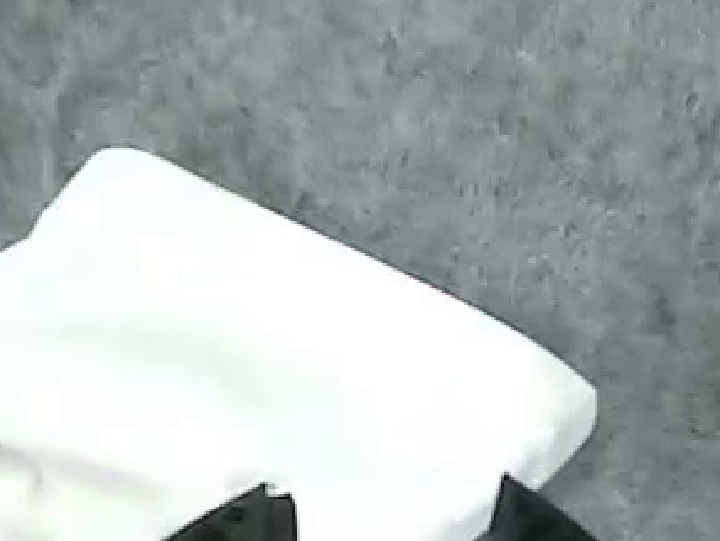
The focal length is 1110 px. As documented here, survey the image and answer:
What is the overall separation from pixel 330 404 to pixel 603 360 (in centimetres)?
5.0

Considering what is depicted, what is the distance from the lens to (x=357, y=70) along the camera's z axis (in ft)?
0.639

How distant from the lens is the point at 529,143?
0.196m

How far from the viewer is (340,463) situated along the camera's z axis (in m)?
0.186

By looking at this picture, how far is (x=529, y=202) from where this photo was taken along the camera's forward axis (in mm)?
197

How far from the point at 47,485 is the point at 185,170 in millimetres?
61

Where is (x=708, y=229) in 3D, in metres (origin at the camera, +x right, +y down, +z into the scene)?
(0.061, -0.007, 0.197)

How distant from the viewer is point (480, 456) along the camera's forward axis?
183 millimetres

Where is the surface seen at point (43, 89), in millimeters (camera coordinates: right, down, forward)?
(-54, -31, 196)

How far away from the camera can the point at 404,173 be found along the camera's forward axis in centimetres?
19.6

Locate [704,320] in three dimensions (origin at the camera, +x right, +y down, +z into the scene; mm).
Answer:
(61, 9, 199)

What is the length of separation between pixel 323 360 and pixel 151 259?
0.035 meters

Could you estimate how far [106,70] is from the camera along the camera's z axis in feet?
0.640

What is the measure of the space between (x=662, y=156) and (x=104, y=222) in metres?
0.098

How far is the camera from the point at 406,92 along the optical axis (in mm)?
195

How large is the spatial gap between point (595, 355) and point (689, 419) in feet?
0.069

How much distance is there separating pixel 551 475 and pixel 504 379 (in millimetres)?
21

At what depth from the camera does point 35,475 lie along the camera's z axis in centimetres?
19.6
